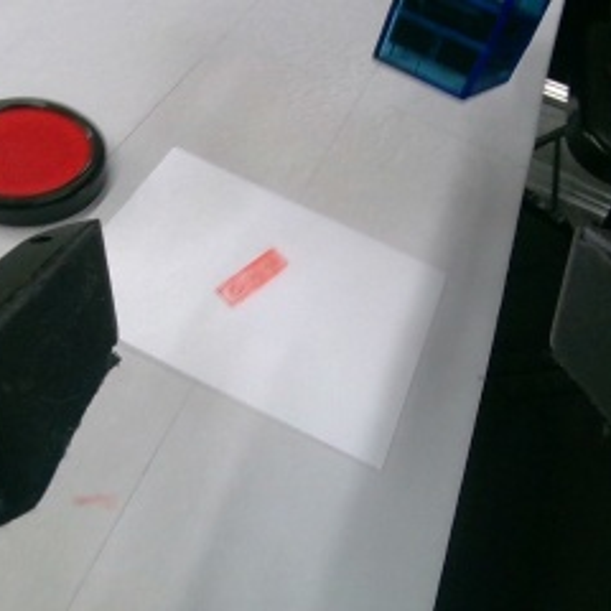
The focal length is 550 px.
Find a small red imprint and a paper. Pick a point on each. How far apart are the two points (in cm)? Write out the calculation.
Small red imprint: pixel (253, 276), depth ~ 24.4 cm
Paper: pixel (306, 332), depth ~ 23.4 cm
Difference in the image plane ~ 3.4 cm
Depth difference = 24.4 - 23.4 = 1.0 cm
Distance = sqrt(difference in the image plane**2 + depth difference**2) = sqrt(3.4**2 + 1.0**2) = 3.5 cm
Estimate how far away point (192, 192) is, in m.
0.263
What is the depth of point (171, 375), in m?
0.213
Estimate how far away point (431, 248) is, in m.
0.275
